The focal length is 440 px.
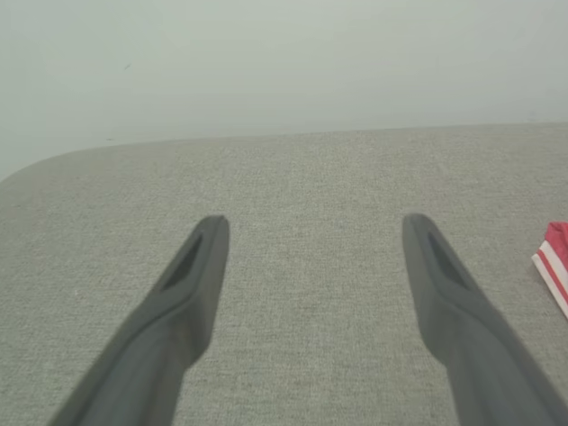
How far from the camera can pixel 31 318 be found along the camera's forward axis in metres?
0.288

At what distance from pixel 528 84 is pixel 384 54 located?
8.26 inches

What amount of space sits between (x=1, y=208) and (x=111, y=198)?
115mm

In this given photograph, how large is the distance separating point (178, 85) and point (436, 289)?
2.077 feet

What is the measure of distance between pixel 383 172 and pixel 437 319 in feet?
1.001

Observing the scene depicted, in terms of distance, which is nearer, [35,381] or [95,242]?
[35,381]

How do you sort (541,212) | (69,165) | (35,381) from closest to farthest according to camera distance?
(35,381) < (541,212) < (69,165)

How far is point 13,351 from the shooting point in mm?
267

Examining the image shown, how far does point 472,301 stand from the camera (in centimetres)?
7.6

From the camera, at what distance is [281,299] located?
26.5cm

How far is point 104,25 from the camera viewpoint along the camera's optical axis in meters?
0.622

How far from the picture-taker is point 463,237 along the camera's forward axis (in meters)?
0.287

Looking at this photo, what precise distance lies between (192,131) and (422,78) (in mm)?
353

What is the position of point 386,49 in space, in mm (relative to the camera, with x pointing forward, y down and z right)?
(580, -224, 140)

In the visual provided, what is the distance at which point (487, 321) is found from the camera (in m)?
0.072

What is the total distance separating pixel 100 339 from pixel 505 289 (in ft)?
0.769

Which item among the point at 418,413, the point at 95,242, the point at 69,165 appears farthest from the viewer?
the point at 69,165

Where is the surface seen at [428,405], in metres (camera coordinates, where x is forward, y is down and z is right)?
(0.202, 0.090, 0.068)

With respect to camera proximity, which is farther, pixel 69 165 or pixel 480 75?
pixel 480 75

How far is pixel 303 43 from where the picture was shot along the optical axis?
0.592m

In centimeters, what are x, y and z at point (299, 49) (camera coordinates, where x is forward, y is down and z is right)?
(59.7, -22.5, 2.2)

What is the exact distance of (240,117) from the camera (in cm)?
66.4
